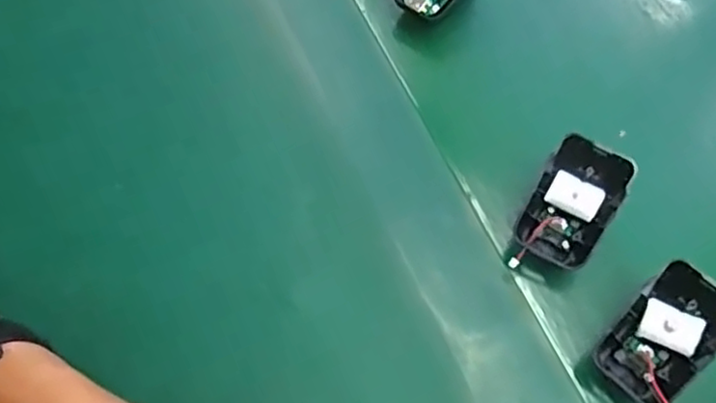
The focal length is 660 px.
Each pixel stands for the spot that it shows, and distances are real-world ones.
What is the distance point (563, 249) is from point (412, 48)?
187 mm

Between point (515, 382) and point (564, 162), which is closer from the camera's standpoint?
point (515, 382)

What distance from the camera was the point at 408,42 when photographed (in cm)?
46.9

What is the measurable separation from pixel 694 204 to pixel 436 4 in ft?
1.36

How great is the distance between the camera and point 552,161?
1.208ft

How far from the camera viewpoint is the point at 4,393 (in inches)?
10.20

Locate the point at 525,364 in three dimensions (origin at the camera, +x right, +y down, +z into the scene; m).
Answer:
(0.086, 0.084, 0.338)

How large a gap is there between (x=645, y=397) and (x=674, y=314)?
4.5cm

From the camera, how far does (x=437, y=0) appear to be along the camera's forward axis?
0.44m

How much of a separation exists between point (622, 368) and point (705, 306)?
5.1 centimetres

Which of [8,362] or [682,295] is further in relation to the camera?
[682,295]

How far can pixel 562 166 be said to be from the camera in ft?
1.21

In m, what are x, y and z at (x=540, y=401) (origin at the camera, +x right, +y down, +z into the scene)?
(0.091, 0.100, 0.331)

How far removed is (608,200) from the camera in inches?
14.27

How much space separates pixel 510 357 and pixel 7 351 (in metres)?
0.23

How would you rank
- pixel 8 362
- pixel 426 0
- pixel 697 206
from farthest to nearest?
pixel 697 206, pixel 426 0, pixel 8 362

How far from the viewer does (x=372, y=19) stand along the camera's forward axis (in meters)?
0.47

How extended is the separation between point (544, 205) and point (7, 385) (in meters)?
0.28

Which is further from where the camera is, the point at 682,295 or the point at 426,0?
the point at 426,0

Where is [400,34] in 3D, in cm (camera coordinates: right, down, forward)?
(3.0, -11.7, 46.4)

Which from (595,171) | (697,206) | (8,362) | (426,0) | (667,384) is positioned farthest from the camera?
(697,206)

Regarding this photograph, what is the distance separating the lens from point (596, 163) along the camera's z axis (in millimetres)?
366

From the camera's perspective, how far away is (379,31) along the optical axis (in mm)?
464
